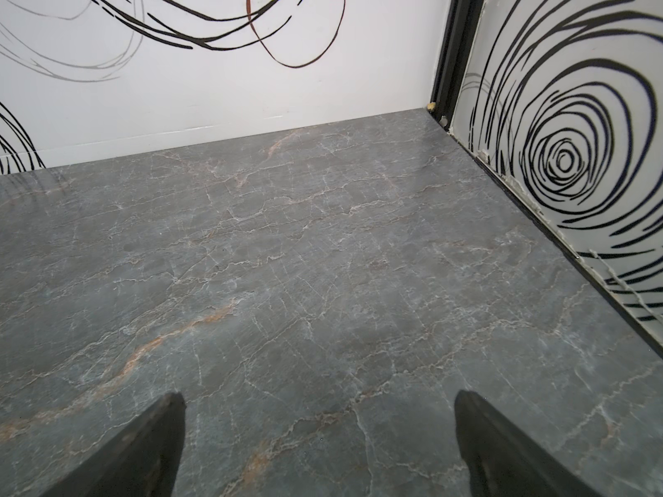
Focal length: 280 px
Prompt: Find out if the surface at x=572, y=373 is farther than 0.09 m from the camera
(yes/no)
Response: Yes

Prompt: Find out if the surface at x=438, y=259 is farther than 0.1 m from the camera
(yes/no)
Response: Yes

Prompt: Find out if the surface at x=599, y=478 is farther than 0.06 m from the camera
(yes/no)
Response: Yes

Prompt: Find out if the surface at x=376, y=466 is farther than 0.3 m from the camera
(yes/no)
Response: No

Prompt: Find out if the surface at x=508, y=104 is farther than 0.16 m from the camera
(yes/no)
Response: Yes

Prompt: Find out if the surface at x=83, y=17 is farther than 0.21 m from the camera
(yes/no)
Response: Yes

